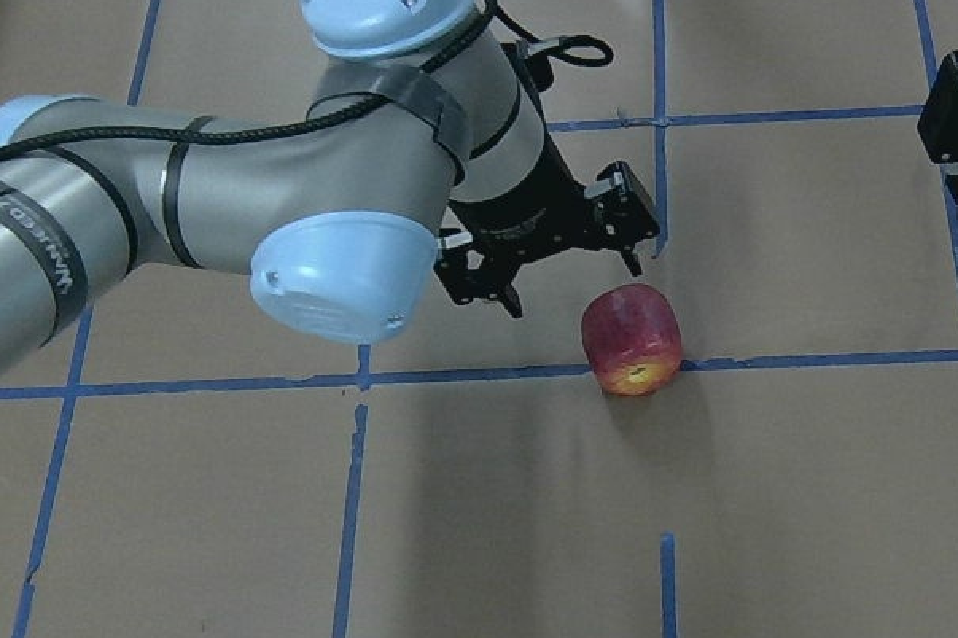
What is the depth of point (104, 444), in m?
0.882
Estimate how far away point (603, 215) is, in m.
0.735
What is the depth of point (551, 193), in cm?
66.0
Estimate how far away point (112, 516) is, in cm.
86.0
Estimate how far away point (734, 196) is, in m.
0.945
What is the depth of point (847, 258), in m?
0.911
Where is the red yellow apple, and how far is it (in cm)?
(630, 333), 82.7 cm
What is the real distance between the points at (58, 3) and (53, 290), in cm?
79.0
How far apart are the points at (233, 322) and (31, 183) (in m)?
0.459
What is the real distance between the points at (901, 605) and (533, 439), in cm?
30.3
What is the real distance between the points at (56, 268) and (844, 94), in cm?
70.9
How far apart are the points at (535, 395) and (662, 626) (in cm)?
20.9
